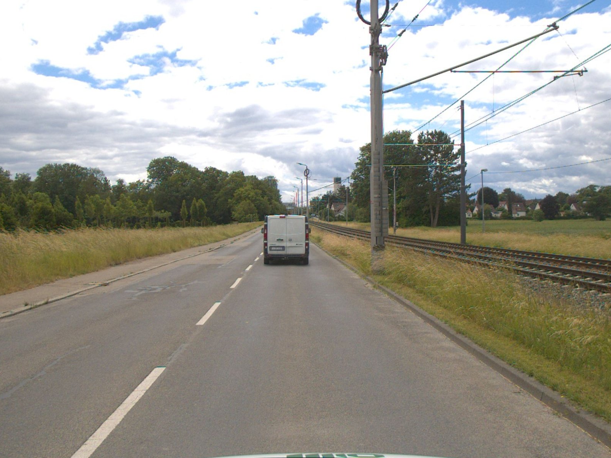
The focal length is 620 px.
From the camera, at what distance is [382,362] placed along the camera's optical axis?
7242 mm

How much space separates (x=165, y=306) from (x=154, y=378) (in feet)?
20.6

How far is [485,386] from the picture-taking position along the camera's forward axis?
6.06m

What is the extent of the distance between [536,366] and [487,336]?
1724 mm

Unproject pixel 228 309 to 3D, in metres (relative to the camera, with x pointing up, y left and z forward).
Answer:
(-1.48, 1.49, 11.95)

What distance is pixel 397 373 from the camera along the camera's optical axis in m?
6.65

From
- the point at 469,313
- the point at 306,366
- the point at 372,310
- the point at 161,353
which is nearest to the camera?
the point at 306,366

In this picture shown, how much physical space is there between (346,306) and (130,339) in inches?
194

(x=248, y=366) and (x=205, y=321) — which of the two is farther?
(x=205, y=321)

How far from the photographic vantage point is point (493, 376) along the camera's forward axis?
6.49 m

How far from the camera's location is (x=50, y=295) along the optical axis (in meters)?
14.5

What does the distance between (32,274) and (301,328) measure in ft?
34.0

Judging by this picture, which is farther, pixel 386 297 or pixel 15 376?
pixel 386 297

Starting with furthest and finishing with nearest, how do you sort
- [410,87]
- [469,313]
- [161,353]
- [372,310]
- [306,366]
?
[410,87] → [372,310] → [469,313] → [161,353] → [306,366]

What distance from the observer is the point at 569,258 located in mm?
26637

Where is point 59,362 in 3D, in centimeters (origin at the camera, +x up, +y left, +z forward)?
(-154, 296, 742)

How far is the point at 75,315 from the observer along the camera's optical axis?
11456 mm

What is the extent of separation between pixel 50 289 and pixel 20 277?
0.88 m

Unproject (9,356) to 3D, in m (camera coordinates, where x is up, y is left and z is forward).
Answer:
(-1.55, 3.77, 7.84)

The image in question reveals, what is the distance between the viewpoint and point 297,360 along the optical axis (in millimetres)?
7247

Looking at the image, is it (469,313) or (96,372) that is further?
(469,313)

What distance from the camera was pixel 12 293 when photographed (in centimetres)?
1460

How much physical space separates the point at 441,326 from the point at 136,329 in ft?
15.6
